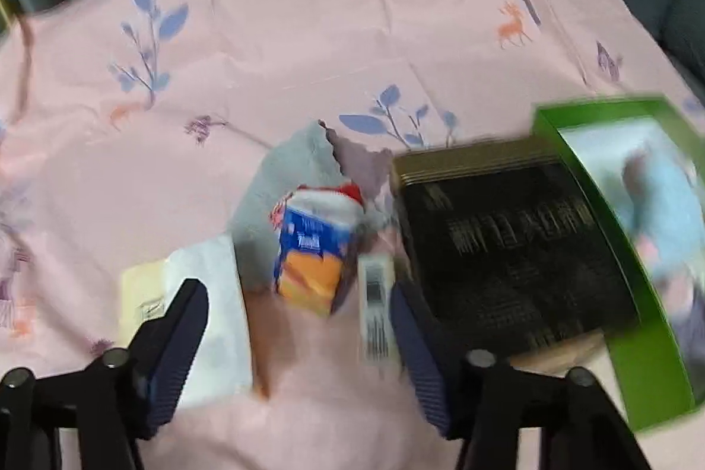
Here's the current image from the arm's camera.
Measure longest side of the small packet at (323, 219). [millimeters]

91 millimetres.

Give me the width of the small packet at (323, 219), please. [millimeters]

52 millimetres.

The small packet at (323, 219) or the pink cloth: which one is nearer the camera?

The small packet.

